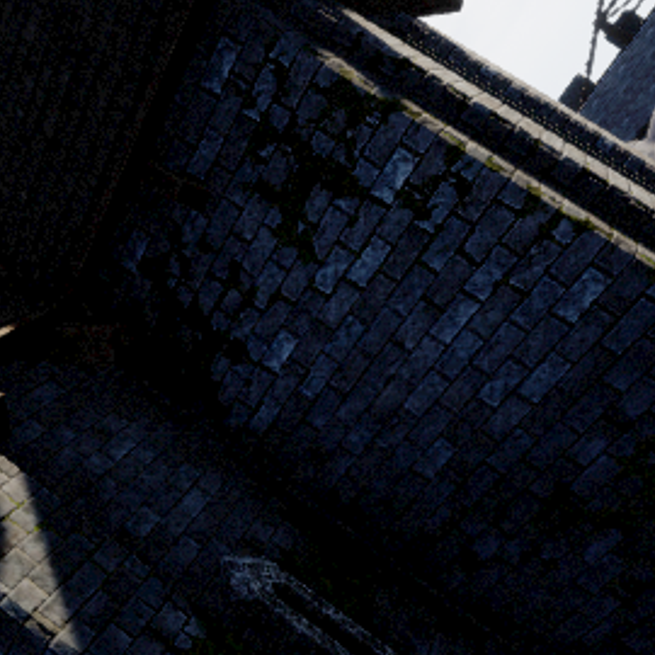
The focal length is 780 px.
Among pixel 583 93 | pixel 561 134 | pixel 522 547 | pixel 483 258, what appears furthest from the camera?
pixel 583 93

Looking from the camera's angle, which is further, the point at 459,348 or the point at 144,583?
the point at 459,348

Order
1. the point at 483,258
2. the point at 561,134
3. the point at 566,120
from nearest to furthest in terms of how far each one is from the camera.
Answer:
the point at 483,258, the point at 561,134, the point at 566,120

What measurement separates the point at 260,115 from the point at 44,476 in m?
3.07

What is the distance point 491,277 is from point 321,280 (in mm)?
1205

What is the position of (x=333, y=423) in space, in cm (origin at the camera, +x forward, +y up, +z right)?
(652, -82, 3)

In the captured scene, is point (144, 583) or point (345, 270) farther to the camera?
point (345, 270)

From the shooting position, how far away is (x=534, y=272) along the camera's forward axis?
5.83 meters

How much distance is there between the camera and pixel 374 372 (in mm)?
6308

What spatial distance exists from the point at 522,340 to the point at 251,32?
2900mm

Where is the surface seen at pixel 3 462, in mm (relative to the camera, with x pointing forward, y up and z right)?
(4840, -893, -2162)

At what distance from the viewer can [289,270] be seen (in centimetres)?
626

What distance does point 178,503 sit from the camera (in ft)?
19.1

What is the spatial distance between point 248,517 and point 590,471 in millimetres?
2538

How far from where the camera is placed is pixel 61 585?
4.28m

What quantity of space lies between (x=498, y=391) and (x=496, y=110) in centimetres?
204

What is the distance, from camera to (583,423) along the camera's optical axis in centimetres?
602

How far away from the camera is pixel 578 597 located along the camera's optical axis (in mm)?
6392

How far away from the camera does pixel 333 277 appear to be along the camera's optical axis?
20.3 ft

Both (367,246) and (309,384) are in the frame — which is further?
(309,384)

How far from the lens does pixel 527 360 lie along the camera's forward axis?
600cm

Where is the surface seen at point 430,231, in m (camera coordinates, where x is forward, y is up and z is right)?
(5.92, 0.62, 0.67)

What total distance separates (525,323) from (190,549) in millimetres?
2859
